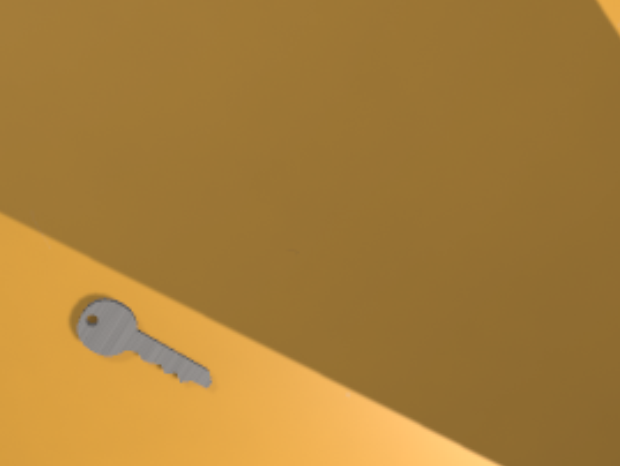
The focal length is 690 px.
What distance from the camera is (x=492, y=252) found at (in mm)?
235

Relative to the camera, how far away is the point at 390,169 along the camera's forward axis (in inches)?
8.71

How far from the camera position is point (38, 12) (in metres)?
0.189

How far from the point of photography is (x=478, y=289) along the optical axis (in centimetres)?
23.8

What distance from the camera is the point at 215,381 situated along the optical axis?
0.741ft

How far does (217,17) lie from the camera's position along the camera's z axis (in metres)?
0.200
